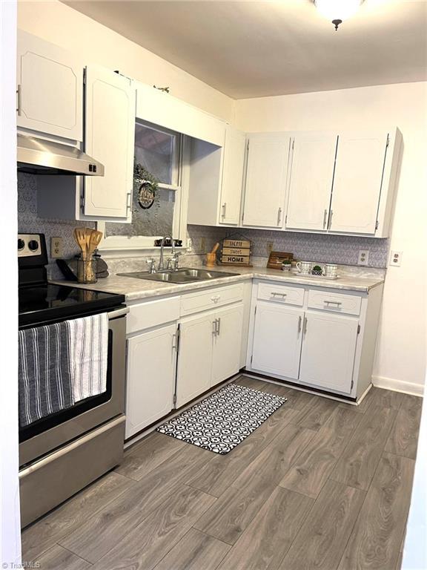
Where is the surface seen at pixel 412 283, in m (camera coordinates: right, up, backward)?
(1.63, 0.02, -3.50)

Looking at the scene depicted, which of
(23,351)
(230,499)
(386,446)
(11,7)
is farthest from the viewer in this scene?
(386,446)

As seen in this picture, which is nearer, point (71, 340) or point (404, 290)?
point (71, 340)

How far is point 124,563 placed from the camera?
1.64 meters

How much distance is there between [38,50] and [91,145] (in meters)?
0.49

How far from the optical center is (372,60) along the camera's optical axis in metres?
2.96

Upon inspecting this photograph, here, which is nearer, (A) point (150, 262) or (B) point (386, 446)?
(B) point (386, 446)

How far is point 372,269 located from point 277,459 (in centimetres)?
192

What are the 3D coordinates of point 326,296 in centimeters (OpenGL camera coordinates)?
(87, -9, -329)

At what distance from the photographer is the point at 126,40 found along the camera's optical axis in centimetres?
285

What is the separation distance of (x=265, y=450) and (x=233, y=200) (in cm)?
211

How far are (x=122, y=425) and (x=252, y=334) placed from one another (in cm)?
167

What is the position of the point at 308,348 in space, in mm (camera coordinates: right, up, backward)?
(759, -505, -3406)

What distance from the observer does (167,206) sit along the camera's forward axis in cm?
349

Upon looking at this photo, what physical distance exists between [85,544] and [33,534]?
0.22 m

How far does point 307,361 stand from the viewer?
3.42 metres

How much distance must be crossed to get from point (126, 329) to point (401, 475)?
5.56 ft

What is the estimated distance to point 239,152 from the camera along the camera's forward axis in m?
3.72

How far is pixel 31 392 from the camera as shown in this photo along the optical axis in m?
1.67

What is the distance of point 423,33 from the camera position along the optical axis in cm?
250

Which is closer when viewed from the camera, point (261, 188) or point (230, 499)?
point (230, 499)

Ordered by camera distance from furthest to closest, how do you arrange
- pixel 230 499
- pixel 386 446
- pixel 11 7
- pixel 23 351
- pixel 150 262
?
pixel 150 262 > pixel 386 446 > pixel 230 499 > pixel 23 351 > pixel 11 7

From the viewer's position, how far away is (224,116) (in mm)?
4020
